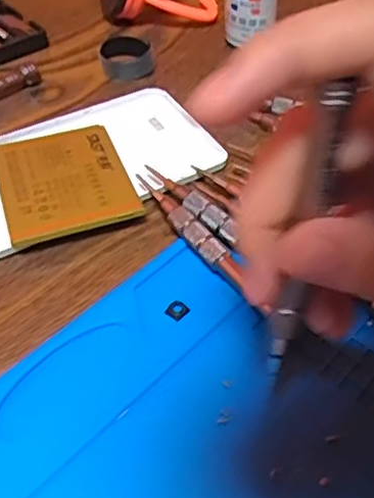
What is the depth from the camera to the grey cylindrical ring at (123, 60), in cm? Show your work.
Edges: (99, 57), (153, 58)
Actual size across the line of sight ≈ 3.1 cm
Size in the image = √((153 - 99)² + (58 - 57)²) = 54 px
Focal length ≈ 610 px
Depth = focal length × actual size / size in the image = 610 × 3.1 / 54 = 35.0 cm
